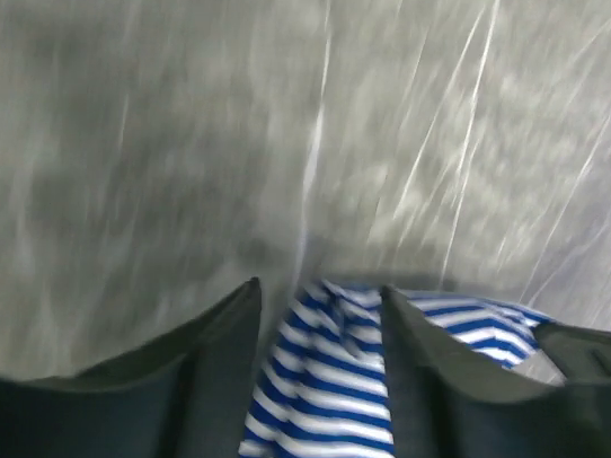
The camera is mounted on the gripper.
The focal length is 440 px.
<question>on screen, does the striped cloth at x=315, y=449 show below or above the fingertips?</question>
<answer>below</answer>
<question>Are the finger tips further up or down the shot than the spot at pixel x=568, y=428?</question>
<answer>up</answer>
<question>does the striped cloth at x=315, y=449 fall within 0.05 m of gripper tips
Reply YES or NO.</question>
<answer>NO</answer>
